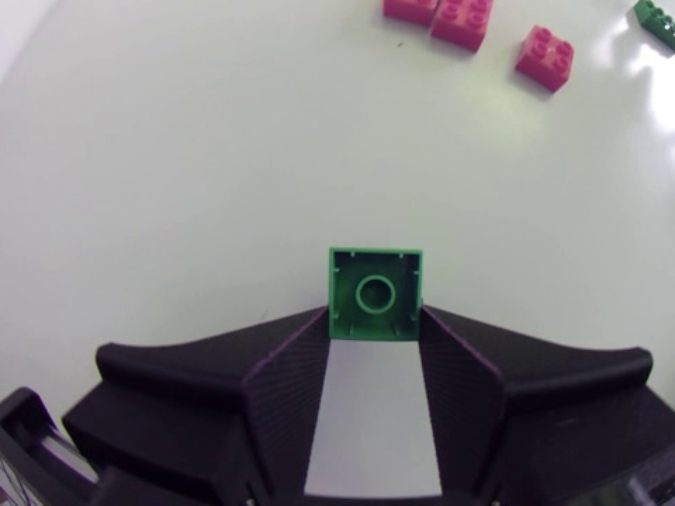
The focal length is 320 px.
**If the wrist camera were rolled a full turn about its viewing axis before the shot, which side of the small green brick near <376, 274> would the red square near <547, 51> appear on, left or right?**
right

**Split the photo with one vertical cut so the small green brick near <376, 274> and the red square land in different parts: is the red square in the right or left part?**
right

